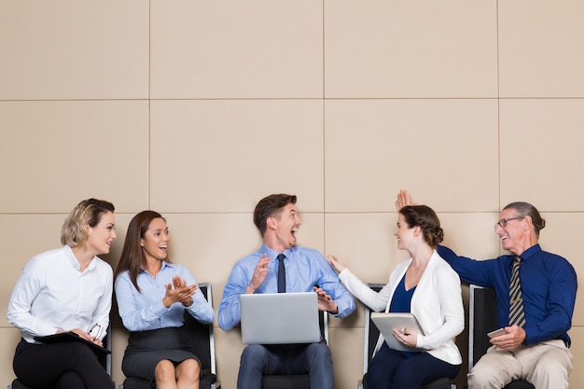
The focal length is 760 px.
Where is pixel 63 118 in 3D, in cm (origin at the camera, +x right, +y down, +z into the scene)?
(-154, -51, 512)

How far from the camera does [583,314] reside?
5.04 metres

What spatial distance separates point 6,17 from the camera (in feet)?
16.9

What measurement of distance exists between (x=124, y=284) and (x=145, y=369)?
583 millimetres

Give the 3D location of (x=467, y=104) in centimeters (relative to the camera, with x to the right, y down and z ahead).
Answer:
(118, -61, 510)

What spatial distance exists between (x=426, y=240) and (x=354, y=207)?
2.28ft

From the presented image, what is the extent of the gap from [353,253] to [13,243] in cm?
227

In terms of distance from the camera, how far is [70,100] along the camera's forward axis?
513 cm

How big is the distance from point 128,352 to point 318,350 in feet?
3.78

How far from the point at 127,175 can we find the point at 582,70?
314cm

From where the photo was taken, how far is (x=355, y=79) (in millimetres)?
5117

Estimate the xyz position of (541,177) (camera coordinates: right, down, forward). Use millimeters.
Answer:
(1670, -112, 5082)

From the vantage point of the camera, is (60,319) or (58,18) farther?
(58,18)

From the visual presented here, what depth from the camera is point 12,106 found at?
16.8 ft

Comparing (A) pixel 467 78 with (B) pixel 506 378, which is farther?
(A) pixel 467 78

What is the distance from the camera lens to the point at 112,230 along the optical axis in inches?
181

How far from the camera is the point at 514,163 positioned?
16.7 ft

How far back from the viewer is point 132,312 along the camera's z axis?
14.9 feet

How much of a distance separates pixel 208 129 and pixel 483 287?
2072 mm

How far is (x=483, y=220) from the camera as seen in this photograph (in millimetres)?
5078
